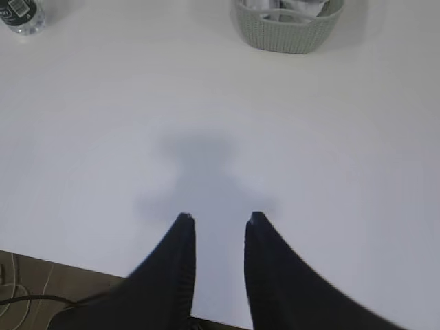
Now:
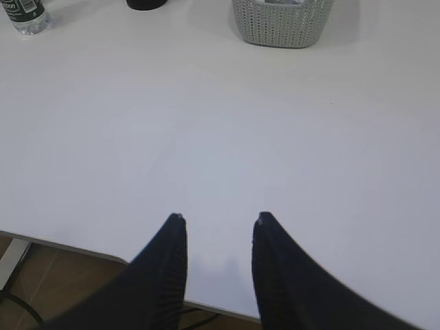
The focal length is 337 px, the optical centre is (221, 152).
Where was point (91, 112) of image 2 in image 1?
[106, 135]
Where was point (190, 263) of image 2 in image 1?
[210, 287]
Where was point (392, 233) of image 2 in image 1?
[375, 259]
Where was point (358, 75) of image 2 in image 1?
[359, 89]
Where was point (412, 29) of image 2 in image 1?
[419, 28]
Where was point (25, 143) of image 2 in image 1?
[51, 170]
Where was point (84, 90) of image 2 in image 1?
[95, 108]
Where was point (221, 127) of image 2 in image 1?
[229, 152]
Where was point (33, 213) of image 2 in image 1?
[73, 242]
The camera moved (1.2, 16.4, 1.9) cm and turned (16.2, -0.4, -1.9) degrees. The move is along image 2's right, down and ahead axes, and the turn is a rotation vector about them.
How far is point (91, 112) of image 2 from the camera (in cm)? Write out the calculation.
In image 1: (106, 135)
Lens distortion: small
Without the rotation = (106, 135) rotated by (-16.2, 0.4, 1.9) degrees = (105, 228)
Parallax in y = 228 - 112 = 116 px
Pixels from centre = 228 - 152 = 76 px
Depth = (focal length * move down - pixels from centre * move ahead) / parallax = (337 * 16.4 - 76 * 1.9) / 116 = (5526.8 - 144.4) / 116 = 5382.4 / 116 = 46.4 cm
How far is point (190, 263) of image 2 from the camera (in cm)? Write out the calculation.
In image 1: (210, 287)
Lens distortion: small
Without the rotation = (210, 287) rotated by (-16.2, 0.4, 1.9) degrees = (204, 415)
Parallax in y = 415 - 263 = 152 px
Pixels from centre = 415 - 152 = 263 px
Depth = (focal length * move down - pixels from centre * move ahead) / parallax = (337 * 16.4 - 263 * 1.9) / 152 = (5526.8 - 499.7) / 152 = 5027.1 / 152 = 33.1 cm
